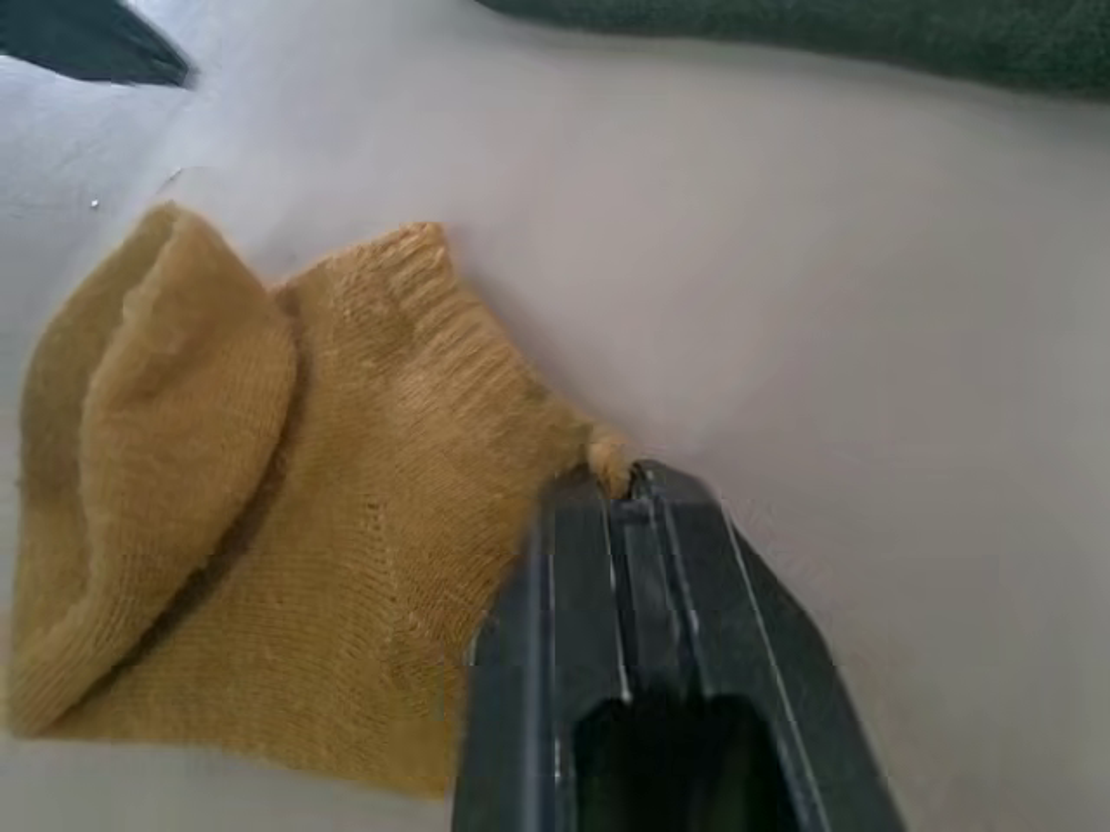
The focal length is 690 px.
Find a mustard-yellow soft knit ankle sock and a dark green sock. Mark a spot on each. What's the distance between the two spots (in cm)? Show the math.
Mustard-yellow soft knit ankle sock: at (280, 486), depth ≈ 10.9 cm
Dark green sock: at (1031, 44), depth ≈ 10.5 cm
Gap across the image ≈ 13.6 cm
Depth gap = 10.9 - 10.5 = 0.4 cm
Straight-line distance = √(gap across the image² + depth gap²) = √(13.6² + 0.4²) = 13.6 cm
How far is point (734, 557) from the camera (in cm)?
6.8
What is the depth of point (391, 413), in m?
0.109
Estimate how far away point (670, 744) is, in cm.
5.9
